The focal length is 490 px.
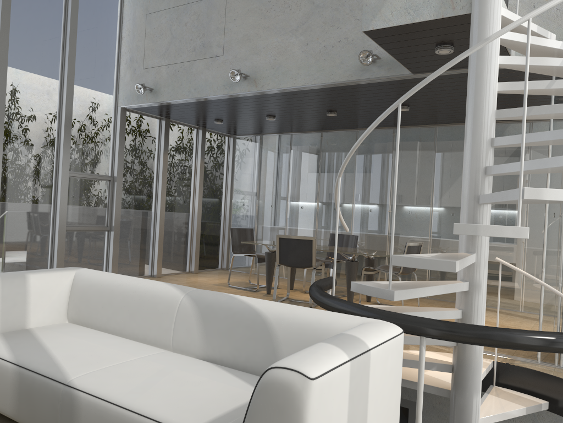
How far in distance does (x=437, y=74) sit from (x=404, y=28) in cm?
137

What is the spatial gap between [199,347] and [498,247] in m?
5.63

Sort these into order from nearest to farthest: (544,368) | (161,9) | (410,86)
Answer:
(544,368) < (410,86) < (161,9)

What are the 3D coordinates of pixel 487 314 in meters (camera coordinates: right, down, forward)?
(2.76, 1.38, 6.52)

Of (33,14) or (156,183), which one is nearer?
(33,14)

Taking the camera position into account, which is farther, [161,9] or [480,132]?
[161,9]

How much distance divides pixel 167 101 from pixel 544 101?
16.0 ft

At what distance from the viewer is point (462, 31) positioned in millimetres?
3804

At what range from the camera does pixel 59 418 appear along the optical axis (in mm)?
2241

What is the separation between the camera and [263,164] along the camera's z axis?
933cm

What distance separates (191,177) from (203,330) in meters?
6.52

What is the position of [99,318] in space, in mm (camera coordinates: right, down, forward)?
(-1183, 693, 3176)

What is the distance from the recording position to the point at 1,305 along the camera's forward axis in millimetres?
3023

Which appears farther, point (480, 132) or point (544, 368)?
point (544, 368)

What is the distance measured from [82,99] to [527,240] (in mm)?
6654

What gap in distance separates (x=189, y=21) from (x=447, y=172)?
4382 mm

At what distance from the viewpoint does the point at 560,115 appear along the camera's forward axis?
3.21 meters

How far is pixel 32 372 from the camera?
2.40 metres

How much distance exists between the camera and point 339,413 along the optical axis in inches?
67.7

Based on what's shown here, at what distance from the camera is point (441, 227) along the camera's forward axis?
7.49 metres

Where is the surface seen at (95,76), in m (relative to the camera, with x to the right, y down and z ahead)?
(-2.75, -2.00, 7.21)

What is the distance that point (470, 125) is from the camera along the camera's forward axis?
3.41 meters

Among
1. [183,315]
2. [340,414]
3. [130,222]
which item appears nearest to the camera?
[340,414]
